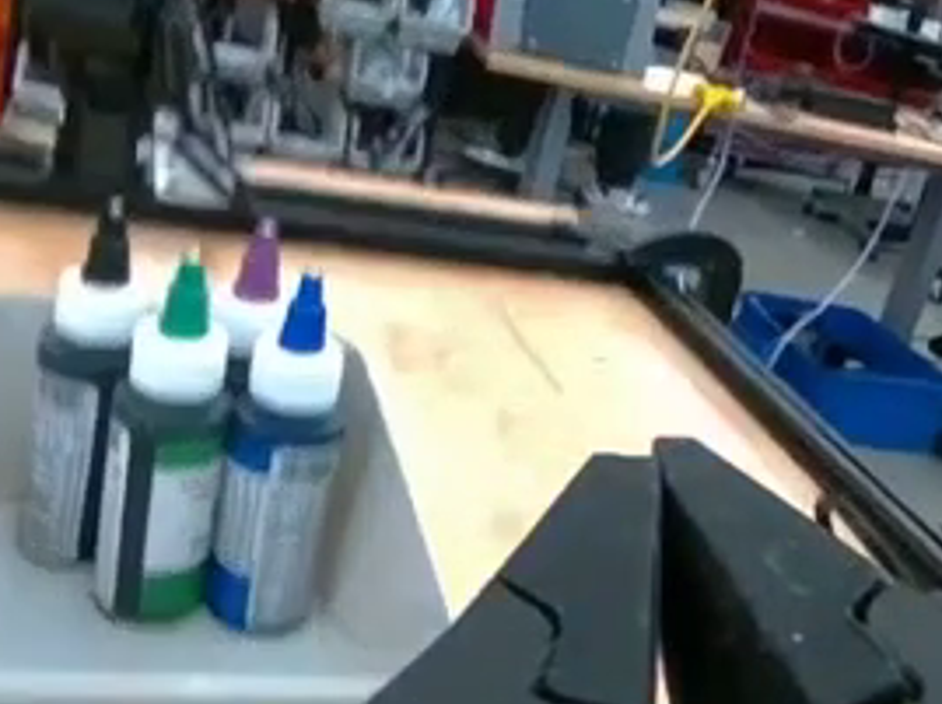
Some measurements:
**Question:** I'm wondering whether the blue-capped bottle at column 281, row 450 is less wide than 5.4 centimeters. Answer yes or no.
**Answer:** Yes.

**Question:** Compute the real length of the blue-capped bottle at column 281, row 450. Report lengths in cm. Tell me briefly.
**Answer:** Somewhere around 11.8 centimeters.

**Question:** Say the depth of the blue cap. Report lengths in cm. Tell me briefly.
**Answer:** Roughly 33.8 centimeters.

